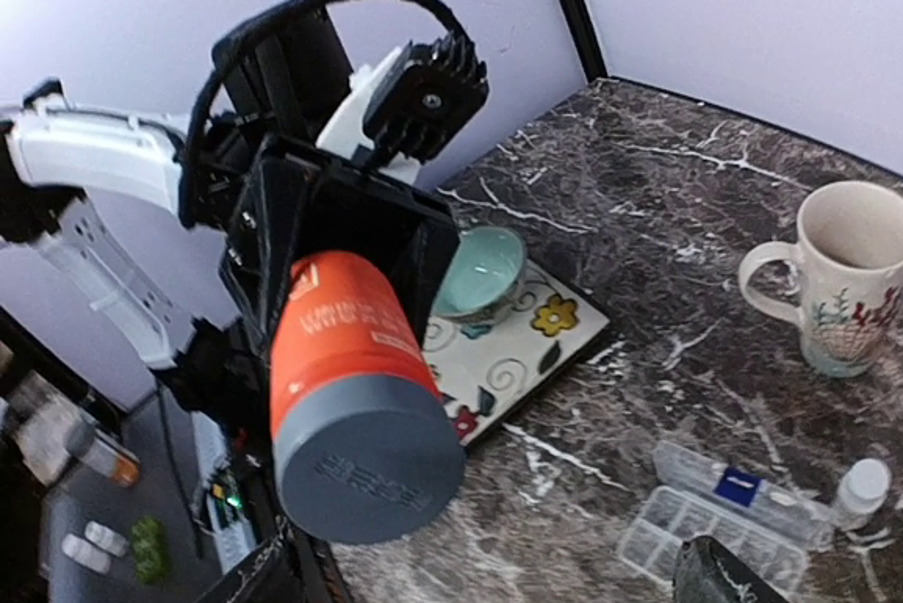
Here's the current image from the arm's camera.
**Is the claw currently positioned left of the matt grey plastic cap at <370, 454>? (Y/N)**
N

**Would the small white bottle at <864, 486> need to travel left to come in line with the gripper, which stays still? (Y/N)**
Y

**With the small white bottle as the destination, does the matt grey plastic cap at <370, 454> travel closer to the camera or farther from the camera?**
farther

